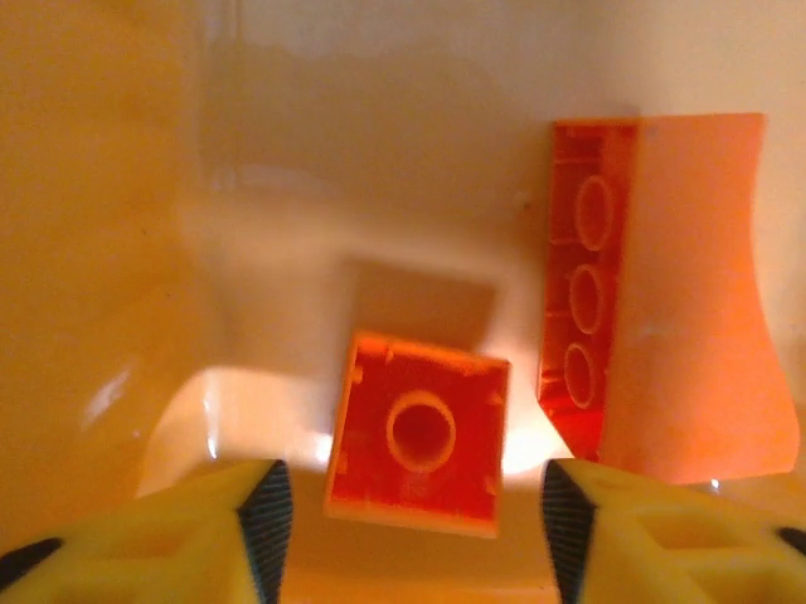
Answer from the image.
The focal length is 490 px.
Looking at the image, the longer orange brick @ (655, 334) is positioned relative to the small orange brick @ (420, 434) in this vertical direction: up.
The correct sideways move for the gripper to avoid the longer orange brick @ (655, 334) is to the left.
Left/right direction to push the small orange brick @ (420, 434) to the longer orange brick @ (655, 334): right.
